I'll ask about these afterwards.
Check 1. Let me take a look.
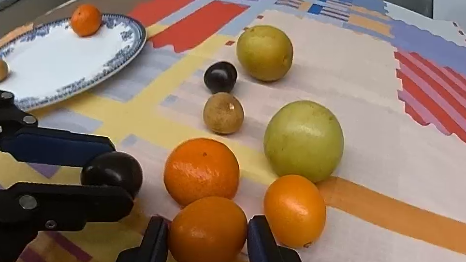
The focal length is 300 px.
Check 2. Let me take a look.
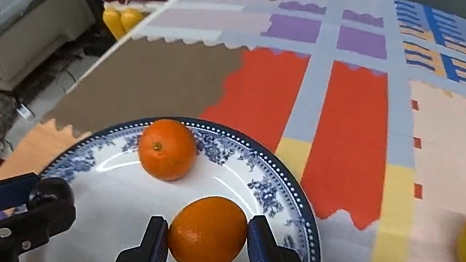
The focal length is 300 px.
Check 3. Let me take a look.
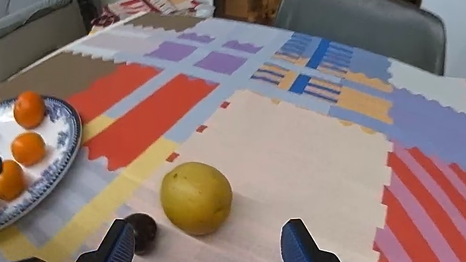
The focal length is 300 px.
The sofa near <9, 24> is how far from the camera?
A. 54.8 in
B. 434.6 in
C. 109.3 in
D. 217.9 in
A.
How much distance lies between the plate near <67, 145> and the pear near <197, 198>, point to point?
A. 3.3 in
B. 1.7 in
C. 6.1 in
C.
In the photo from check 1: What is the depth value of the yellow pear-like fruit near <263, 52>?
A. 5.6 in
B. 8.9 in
B.
